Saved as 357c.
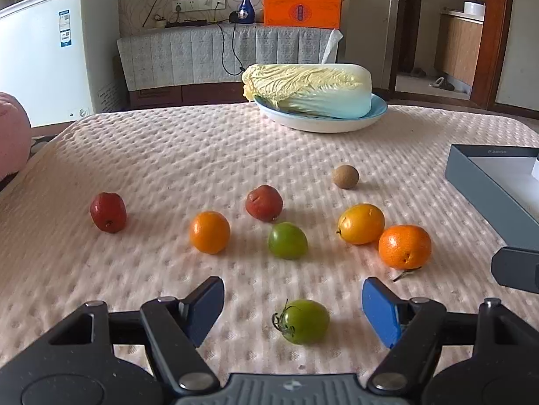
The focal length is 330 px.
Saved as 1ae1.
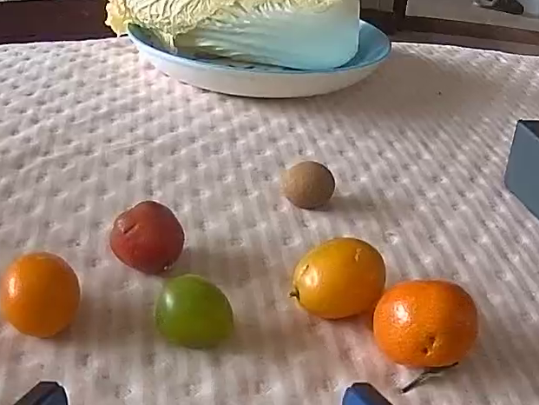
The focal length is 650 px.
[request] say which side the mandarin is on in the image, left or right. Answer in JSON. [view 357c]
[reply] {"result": "right"}
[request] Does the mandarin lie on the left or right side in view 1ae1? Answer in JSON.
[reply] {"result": "right"}
